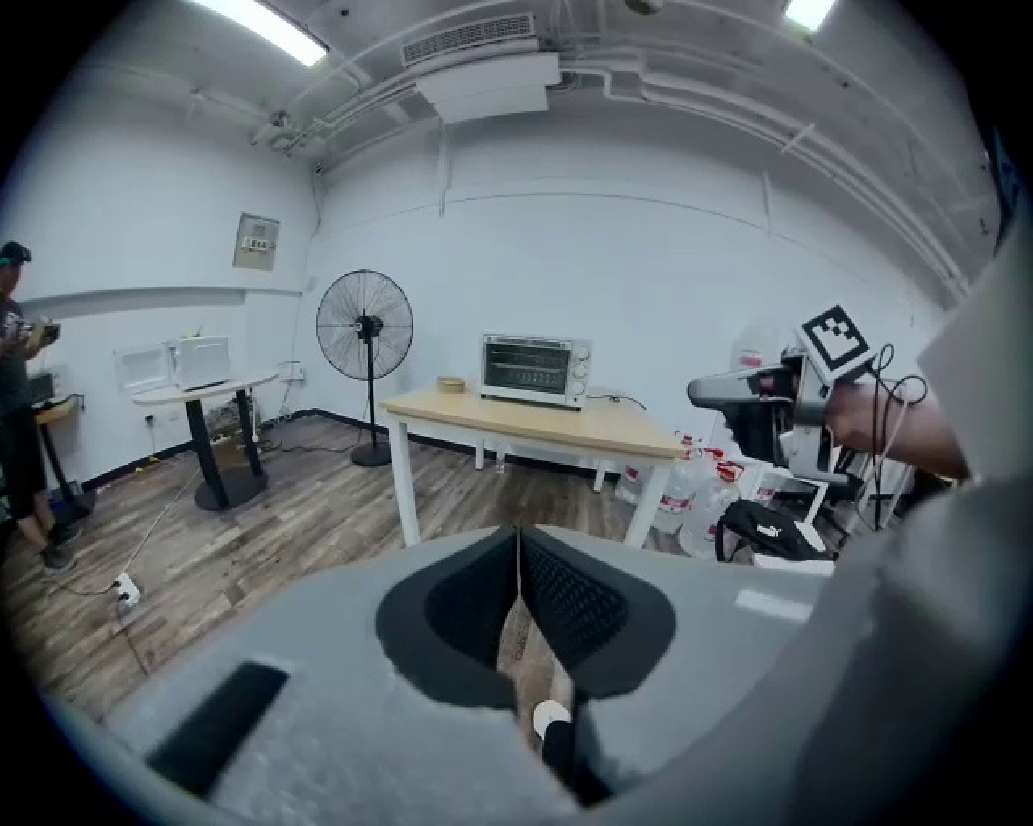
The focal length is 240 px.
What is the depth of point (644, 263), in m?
1.43
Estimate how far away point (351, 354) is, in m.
1.54
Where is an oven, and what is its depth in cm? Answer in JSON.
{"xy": [525, 368], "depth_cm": 91.7}
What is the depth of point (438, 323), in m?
1.85
